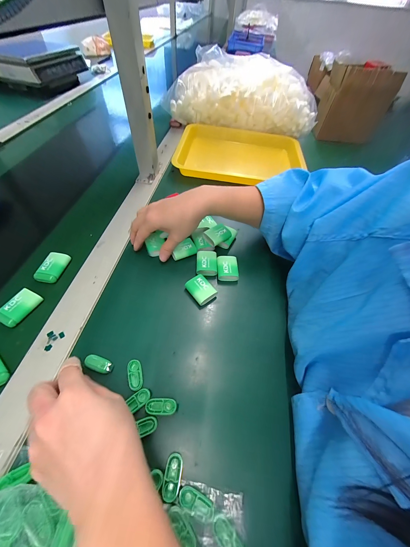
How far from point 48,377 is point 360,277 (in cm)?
37.3

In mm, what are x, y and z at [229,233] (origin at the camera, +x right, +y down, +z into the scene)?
(44, -71, 375)

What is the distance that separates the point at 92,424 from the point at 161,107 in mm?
746

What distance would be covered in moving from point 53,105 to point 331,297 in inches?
39.34

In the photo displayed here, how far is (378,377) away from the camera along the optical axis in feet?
0.639

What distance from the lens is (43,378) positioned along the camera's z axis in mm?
249

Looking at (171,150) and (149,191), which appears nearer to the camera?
(149,191)

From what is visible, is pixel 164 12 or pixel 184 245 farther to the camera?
pixel 164 12

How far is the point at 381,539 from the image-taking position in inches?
5.55

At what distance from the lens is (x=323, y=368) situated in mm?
236

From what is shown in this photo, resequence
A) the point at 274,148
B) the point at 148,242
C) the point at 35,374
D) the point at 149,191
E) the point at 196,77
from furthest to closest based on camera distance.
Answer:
the point at 274,148 → the point at 196,77 → the point at 149,191 → the point at 148,242 → the point at 35,374

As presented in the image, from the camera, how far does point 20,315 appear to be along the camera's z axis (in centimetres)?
28.7

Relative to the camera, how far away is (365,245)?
0.216 m

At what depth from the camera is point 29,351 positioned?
0.265 meters

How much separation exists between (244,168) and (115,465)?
77.9cm

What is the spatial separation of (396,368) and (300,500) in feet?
0.511

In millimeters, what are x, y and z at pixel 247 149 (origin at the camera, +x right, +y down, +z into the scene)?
(134, -389, 656)

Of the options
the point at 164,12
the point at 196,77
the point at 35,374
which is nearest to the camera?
the point at 35,374

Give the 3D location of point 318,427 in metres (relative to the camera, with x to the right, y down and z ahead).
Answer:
(0.116, 0.158, 0.215)

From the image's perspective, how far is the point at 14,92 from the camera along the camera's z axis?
796 mm

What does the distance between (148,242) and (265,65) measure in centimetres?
63.8

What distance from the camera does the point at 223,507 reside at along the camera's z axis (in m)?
0.199
